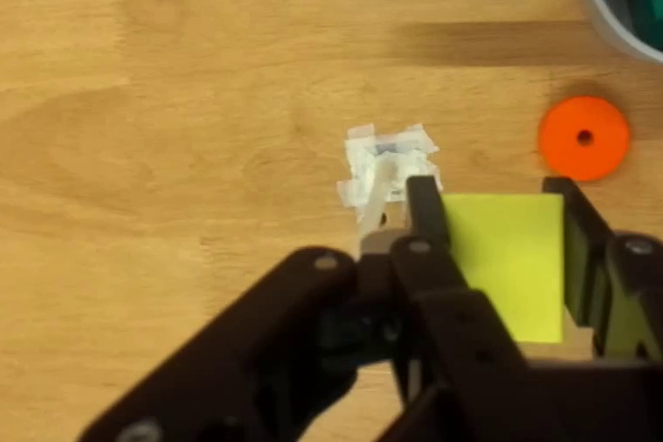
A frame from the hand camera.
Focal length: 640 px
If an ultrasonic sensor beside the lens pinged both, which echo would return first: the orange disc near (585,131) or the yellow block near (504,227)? the yellow block
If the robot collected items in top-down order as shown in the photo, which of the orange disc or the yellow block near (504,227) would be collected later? the yellow block
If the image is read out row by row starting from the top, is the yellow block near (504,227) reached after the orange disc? yes
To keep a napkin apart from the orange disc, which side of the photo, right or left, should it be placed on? left
